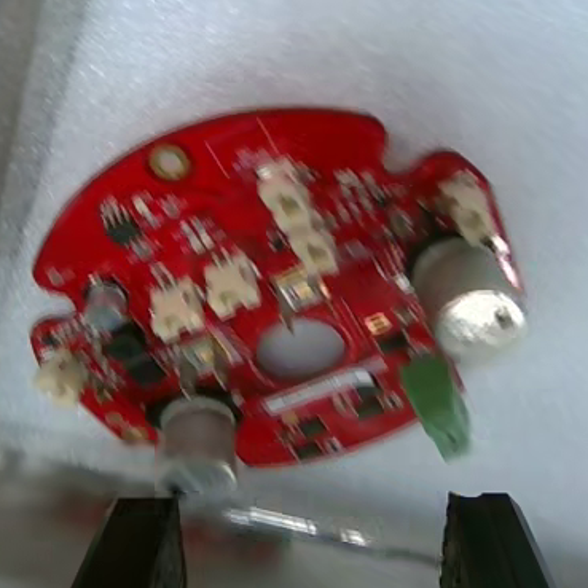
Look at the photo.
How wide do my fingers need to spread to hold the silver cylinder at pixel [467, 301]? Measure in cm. The silver cylinder at pixel [467, 301] is approximately 1.5 cm in width.
